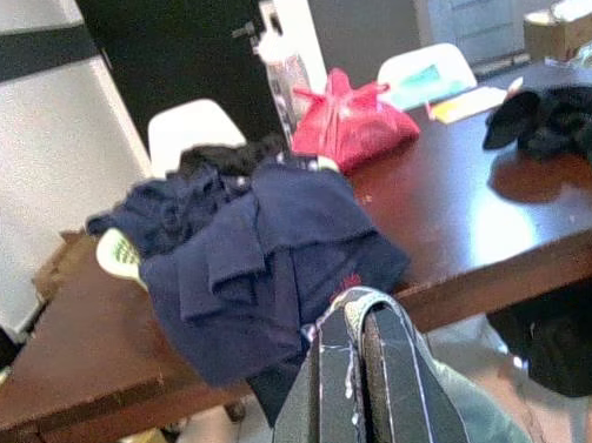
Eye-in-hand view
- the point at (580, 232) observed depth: 0.47 m
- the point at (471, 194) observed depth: 0.61 m
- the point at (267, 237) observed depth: 0.42 m
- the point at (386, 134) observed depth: 0.82 m
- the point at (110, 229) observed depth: 0.62 m
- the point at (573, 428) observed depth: 0.95 m
